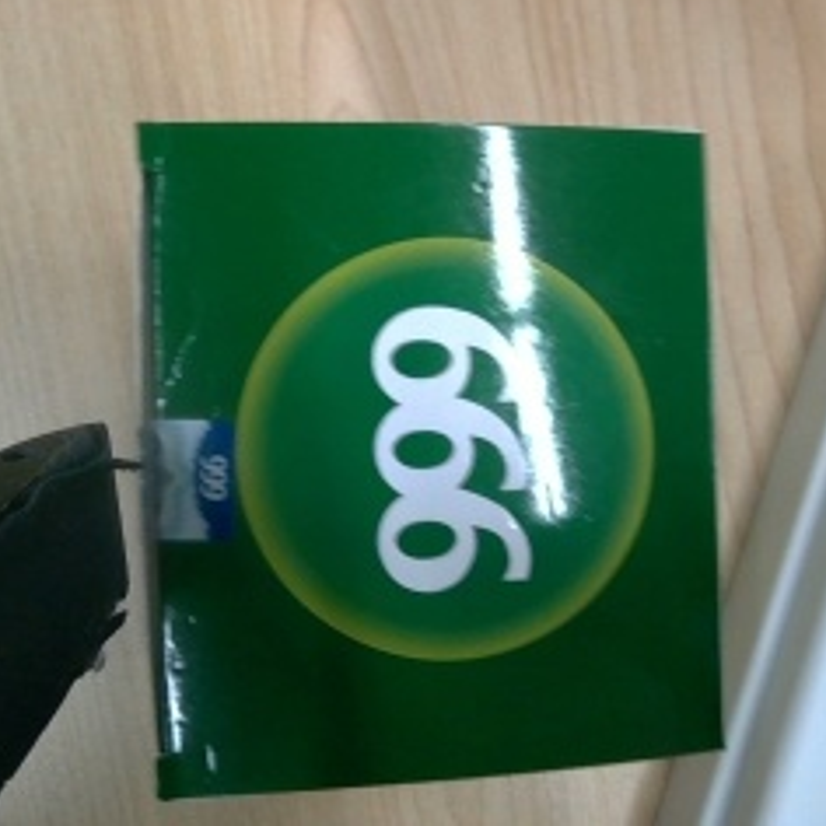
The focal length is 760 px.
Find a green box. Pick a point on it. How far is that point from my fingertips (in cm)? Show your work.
Where the fingertips would meet: pixel (492, 449), depth ≈ 11.2 cm
Green box: pixel (432, 397), depth ≈ 9.7 cm
Ahead = object depth - fingertip depth = 9.7 - 11.2 = -1.5 cm
Right of the fingertips ≈ -0.9 cm
Down from the fingertips ≈ -0.8 cm
Distance = √(ahead² + right² + down²) = √((-1.5)² + (-0.9)² + (-0.8)²) = 1.9 cm
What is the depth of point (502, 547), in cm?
9.8
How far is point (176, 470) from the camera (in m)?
0.094
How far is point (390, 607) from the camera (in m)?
0.096
